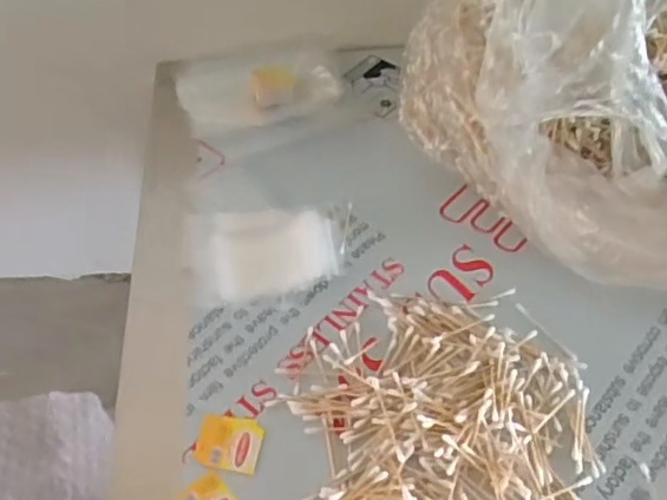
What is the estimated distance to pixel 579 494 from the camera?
0.534 metres

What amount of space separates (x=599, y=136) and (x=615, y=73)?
166 millimetres

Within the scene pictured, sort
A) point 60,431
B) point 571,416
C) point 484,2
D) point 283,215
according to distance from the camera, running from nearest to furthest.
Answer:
point 571,416 < point 484,2 < point 283,215 < point 60,431

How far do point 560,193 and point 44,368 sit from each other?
88.9cm

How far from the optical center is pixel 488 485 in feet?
1.729

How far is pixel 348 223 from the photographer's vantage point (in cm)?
70.1

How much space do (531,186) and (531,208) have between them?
0.018 metres

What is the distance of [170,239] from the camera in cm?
67.4

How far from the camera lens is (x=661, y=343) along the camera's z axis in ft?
2.046

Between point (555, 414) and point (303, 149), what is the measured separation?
391mm

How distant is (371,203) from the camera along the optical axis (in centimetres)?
72.3

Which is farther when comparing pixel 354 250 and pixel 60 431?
pixel 60 431

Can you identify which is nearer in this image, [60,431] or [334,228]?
[334,228]

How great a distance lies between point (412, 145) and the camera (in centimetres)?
77.0

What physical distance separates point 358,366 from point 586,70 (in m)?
0.299

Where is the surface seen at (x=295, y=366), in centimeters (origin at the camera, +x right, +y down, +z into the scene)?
(-3.4, 10.4, 60.1)

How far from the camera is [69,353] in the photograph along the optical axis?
1.118m

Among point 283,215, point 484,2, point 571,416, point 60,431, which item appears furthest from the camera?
point 60,431

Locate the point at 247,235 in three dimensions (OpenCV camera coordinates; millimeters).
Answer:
(-86, -15, 672)

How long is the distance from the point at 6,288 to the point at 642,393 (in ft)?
3.351

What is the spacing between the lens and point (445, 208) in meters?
0.716

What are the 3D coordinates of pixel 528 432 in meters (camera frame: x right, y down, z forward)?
(0.156, 0.146, 0.553)

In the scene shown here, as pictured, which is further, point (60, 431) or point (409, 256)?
point (60, 431)
